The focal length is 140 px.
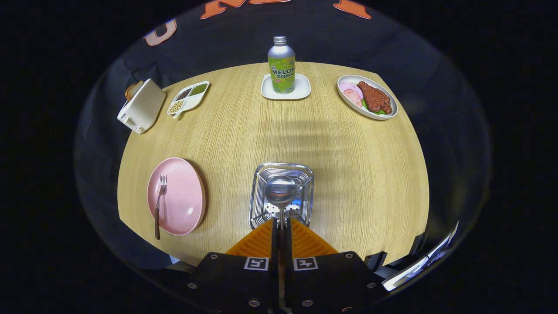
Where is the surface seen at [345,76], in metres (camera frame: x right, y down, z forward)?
(0.191, -0.302, 0.326)

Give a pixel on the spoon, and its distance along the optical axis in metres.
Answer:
[280, 191], 0.151 metres

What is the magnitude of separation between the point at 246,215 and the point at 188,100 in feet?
1.433

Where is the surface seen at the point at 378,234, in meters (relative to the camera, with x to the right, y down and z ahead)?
(0.203, 0.175, 0.213)

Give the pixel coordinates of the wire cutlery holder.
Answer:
(305, 174)

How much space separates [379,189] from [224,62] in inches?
31.73

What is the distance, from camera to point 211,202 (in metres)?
0.263

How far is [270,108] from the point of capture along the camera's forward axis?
328mm

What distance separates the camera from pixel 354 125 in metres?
0.299

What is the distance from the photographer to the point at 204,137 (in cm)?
31.6

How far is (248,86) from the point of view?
1.210 feet

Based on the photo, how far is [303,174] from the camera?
0.267 m

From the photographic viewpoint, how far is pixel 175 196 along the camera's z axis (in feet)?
0.865

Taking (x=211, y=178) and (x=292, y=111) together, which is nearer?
(x=211, y=178)

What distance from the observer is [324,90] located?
1.125 ft

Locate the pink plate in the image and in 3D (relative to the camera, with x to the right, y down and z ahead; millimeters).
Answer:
[183,196], at (-228, 89, 263)

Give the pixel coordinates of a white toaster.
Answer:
(141, 107)

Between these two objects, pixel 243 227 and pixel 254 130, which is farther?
pixel 254 130

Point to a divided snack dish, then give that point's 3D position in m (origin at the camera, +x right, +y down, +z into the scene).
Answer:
(188, 97), at (-0.316, -0.251, 0.356)

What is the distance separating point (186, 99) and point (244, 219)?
45.7cm

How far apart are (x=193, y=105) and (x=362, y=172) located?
49.2cm

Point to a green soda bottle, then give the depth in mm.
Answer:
[281, 65], 239 mm

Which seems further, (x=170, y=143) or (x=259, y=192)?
(x=170, y=143)
